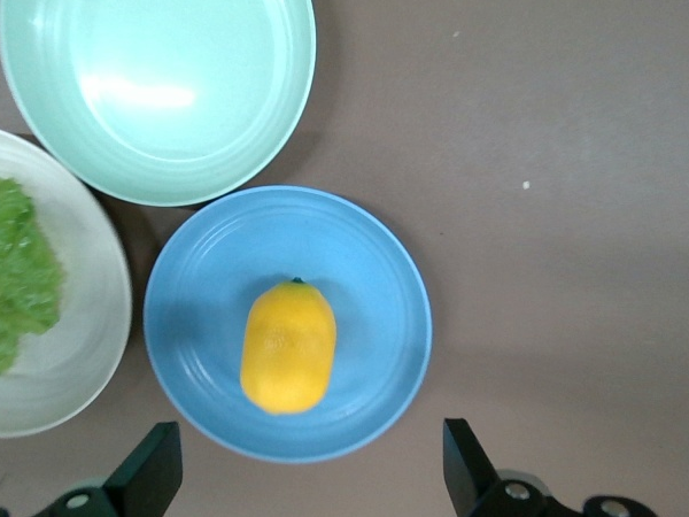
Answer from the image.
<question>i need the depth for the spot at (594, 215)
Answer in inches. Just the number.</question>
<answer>11.9</answer>
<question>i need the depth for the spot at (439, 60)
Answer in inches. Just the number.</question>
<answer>11.5</answer>
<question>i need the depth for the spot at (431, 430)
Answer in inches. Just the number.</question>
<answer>13.3</answer>
